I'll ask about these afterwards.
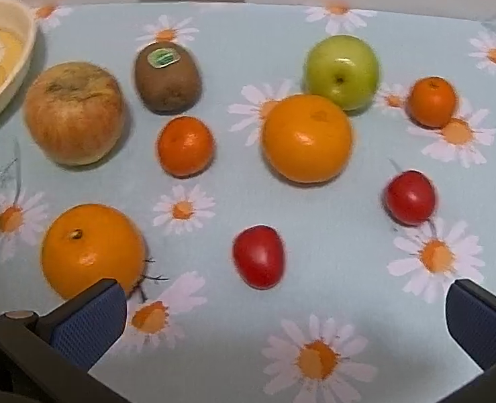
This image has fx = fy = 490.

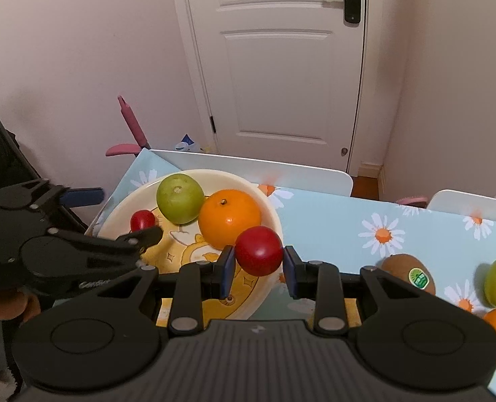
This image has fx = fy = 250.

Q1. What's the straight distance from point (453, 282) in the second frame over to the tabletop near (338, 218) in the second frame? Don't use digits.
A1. sixteen centimetres

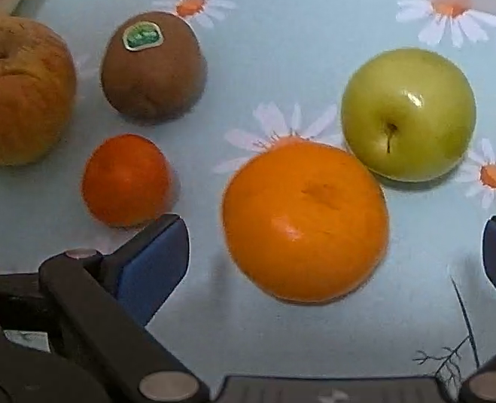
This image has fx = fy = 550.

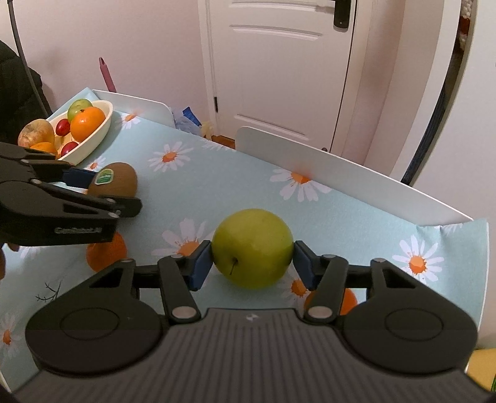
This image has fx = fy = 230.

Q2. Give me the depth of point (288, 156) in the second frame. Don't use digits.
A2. one hundred forty centimetres

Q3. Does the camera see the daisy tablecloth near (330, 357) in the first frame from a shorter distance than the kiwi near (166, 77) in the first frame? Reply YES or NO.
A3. YES

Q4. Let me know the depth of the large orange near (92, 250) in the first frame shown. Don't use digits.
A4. twenty-six centimetres

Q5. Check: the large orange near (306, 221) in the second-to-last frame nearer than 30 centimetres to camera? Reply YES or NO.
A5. YES

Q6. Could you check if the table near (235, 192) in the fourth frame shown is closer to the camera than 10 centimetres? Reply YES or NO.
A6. NO

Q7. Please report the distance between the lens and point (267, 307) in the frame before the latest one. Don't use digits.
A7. twenty-one centimetres

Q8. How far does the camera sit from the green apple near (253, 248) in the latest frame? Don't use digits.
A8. twelve centimetres

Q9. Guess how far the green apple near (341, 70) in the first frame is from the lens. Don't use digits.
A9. thirty-two centimetres

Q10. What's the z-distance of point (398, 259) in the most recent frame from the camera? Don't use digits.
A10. seventeen centimetres

